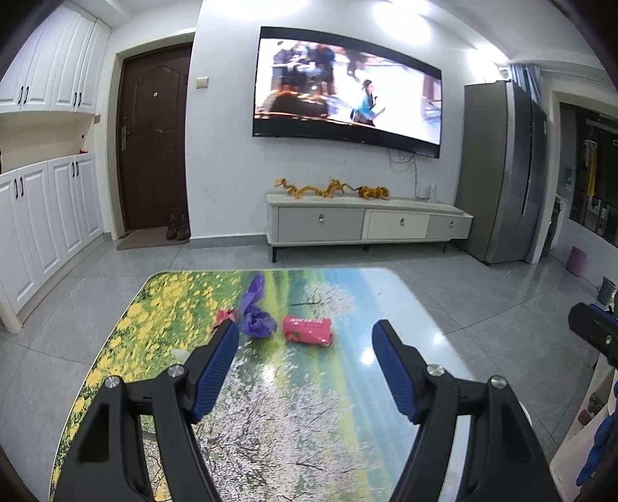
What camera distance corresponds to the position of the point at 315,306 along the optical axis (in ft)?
1.383

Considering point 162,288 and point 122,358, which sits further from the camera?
point 162,288

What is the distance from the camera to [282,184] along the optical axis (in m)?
1.494

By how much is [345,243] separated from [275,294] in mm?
1249

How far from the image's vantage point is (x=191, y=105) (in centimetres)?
125.2

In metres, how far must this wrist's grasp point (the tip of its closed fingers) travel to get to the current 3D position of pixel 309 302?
0.304

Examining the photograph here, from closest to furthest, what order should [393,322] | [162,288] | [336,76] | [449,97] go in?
[393,322]
[162,288]
[336,76]
[449,97]

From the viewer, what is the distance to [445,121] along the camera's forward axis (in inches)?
64.50

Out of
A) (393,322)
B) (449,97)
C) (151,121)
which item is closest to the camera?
(393,322)

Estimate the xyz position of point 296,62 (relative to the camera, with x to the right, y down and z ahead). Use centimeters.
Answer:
(-6.2, -133.7, 119.0)

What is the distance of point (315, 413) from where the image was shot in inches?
9.16

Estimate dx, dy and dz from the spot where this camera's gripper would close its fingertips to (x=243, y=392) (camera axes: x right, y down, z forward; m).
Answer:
(-0.076, 0.128, 0.123)

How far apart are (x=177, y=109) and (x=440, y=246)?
9.387 feet

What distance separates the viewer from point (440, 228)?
1763mm

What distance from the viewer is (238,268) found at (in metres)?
1.483

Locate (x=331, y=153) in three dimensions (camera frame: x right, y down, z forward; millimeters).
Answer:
(184, -781, 1603)

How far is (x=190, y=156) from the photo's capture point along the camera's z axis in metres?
1.421

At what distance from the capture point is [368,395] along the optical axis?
10.09 inches

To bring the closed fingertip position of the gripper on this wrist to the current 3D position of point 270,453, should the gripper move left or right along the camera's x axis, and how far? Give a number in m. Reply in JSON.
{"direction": "left", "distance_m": 0.036}

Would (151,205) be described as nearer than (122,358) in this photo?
No

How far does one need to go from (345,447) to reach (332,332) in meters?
0.190

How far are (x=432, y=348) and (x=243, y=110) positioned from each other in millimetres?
1673

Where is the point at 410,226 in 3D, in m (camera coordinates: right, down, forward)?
(0.803, -0.256, 1.697)

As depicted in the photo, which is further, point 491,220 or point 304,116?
point 491,220

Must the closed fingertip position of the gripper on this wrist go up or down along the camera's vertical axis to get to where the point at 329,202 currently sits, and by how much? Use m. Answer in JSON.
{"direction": "up", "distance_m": 0.411}

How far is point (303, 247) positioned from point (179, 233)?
1.086 meters

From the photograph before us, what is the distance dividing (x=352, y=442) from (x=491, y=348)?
3.634ft
